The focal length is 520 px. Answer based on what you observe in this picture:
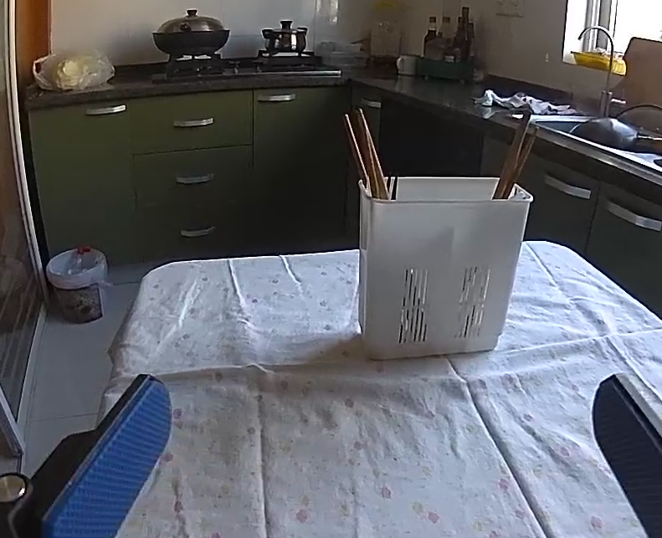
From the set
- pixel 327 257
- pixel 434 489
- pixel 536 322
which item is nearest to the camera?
pixel 434 489

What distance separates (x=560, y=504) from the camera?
1.030 ft

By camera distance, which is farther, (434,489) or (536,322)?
(536,322)

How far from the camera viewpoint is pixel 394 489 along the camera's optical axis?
1.113 feet

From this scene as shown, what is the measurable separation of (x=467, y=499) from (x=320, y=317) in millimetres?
264

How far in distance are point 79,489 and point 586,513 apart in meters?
0.346

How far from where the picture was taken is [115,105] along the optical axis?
5.622 ft

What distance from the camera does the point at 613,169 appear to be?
2.833 feet

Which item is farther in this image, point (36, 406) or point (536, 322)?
point (36, 406)

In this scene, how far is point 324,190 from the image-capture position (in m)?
2.168

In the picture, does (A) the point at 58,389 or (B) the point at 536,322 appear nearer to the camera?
(B) the point at 536,322

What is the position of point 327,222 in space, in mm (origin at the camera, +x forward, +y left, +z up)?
(2245, 15, 200)

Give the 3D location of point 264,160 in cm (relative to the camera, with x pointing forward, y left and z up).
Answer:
(201.6, 27.1, 43.0)

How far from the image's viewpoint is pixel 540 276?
0.630 meters

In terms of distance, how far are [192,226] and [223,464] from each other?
1.777 m

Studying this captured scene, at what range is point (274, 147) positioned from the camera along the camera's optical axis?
2.007 meters

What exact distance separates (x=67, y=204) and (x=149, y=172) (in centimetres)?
35.6

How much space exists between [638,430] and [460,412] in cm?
34.1

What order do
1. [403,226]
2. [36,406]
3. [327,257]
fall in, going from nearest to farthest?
[403,226], [327,257], [36,406]

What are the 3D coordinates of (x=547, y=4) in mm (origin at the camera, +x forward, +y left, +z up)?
(1606, -789, 979)

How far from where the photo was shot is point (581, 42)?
158.2cm

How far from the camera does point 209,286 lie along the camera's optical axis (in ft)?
1.962

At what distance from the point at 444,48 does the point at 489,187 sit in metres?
1.772
